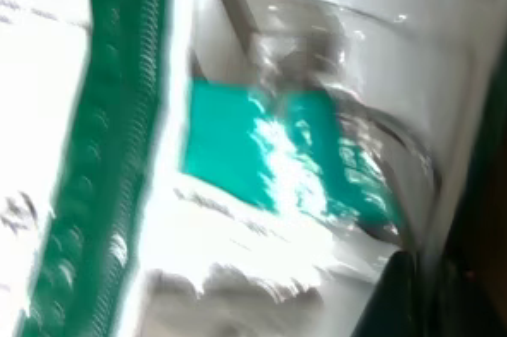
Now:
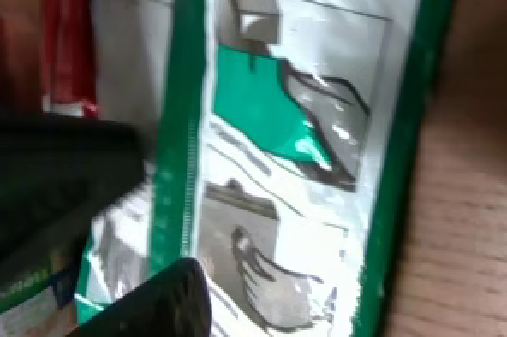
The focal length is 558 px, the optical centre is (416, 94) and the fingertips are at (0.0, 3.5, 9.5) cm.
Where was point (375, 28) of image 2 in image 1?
[455, 65]
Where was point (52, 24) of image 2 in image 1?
out of view
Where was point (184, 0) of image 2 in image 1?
[116, 17]
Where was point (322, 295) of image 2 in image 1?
out of view
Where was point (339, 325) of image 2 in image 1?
out of view
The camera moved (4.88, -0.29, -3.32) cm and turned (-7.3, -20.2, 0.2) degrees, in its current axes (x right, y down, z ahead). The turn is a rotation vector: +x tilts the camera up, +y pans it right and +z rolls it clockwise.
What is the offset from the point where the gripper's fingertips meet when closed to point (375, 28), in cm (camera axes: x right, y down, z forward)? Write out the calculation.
Match in image 1: (455, 65)
Lens distortion: small
With the camera's turn undone = (455, 65) rotated by (7.3, 20.2, -0.2) degrees = (669, -15)
Parallax in x = 669 - 375 = 294 px
Pixels from centre = 669 - 416 = 253 px
Depth = (focal length · move right - pixels from centre · move ahead) / parallax = (558 · 4.88 - 253 · (-3.32)) / 294 = (2723.04 - (-839.96)) / 294 = 3563 / 294 = 12.1 cm
Right of the camera = (x - centre x) · depth / focal length = (375 - 416) · 12.1 / 558 = -0.9 cm
Down from the camera = (y - centre y) · depth / focal length = (28 - 94) · 12.1 / 558 = -1.4 cm
Offset = (right, down, depth) - fingertips = (-0.9, -1.4, 12.1) - (0.0, 3.5, 9.5) = (-0.9, -4.9, 2.6) cm
Would the fingertips close on that exact spot? no
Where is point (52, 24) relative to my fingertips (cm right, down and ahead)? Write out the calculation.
Match in image 1: out of view, so can't triangulate
Estimated depth ≈ 20.0 cm
Right of the camera ≈ -13.2 cm
Down from the camera ≈ -2.5 cm
Offset = (right, down, depth) - fingertips = (-13.2, -2.5, 20.0) - (0.0, 3.5, 9.5) = (-13.2, -6.0, 10.5) cm
Would the fingertips close on that exact spot? no
